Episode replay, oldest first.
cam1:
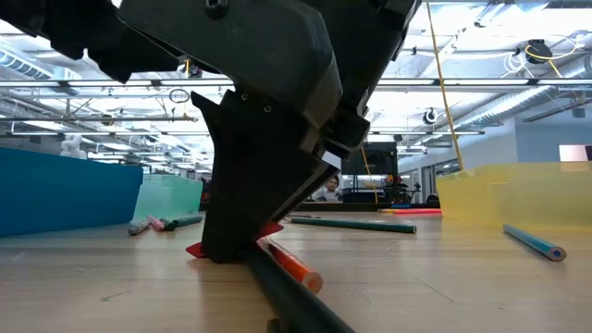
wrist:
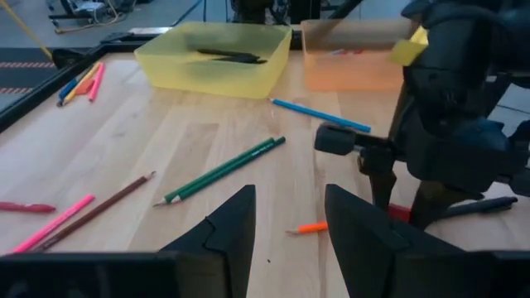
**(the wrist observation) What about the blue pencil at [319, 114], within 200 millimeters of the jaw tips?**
no

